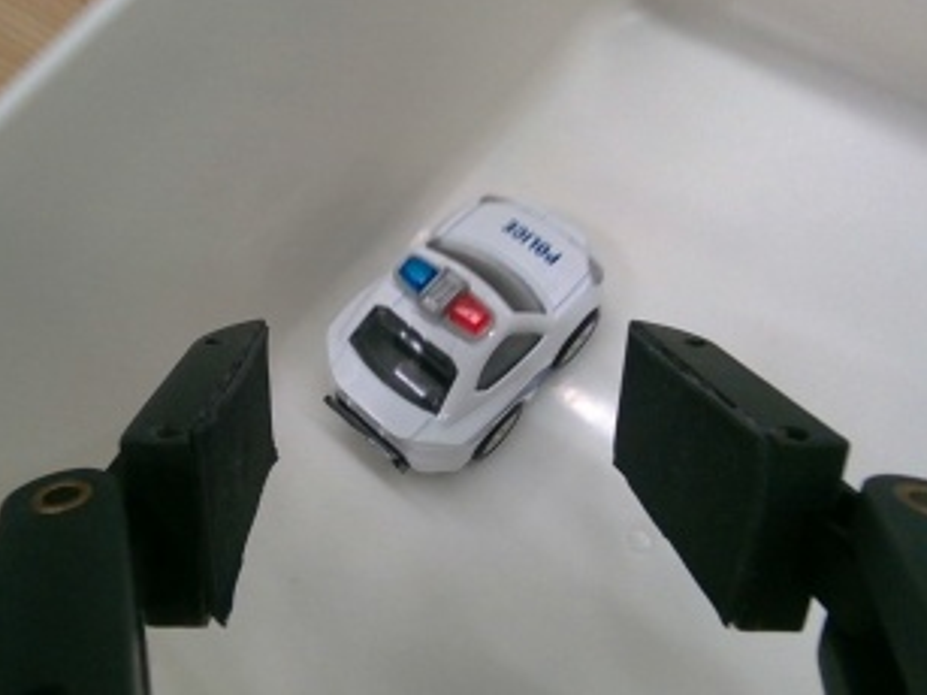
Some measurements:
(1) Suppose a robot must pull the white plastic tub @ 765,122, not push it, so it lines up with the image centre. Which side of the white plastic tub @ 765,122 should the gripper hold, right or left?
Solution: left
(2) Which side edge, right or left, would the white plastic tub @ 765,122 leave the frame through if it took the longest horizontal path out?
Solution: left
